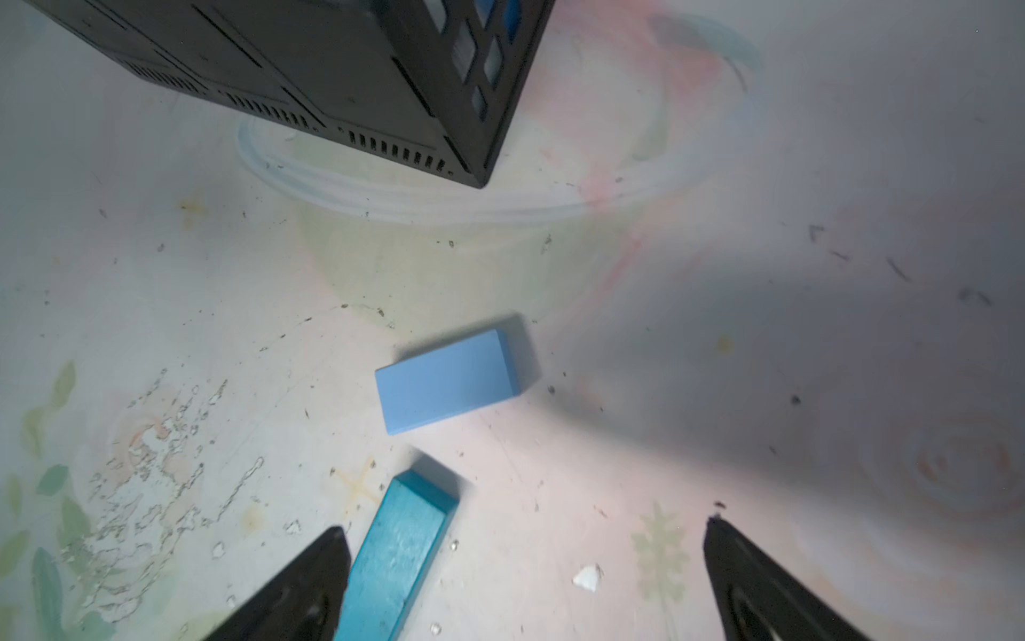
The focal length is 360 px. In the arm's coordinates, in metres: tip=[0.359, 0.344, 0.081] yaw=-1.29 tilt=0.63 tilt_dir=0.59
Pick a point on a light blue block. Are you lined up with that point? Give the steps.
Light blue block: pixel (460, 377)
Where the gripper would land, going straight down: (557, 472)
Offset right in the image ~ -0.040 m
Offset up in the image ~ 0.039 m
Image right, in the arm's axes = (cos(yaw), sin(yaw)) = (cos(-1.29), sin(-1.29)) = (0.277, -0.961)
Image up, in the arm's axes = (-sin(yaw), cos(yaw)) = (0.961, 0.277)
Move = offset right * image right + offset up * image up = -0.040 * (0.277, -0.961) + 0.039 * (0.961, 0.277) = (0.026, 0.049) m
New position = tip + move = (0.359, 0.344) + (0.026, 0.049) = (0.385, 0.393) m
Distance to move = sqrt(0.026**2 + 0.049**2) = 0.055 m
Lined up (within 0.02 m)? 0.055 >= 0.02, so no
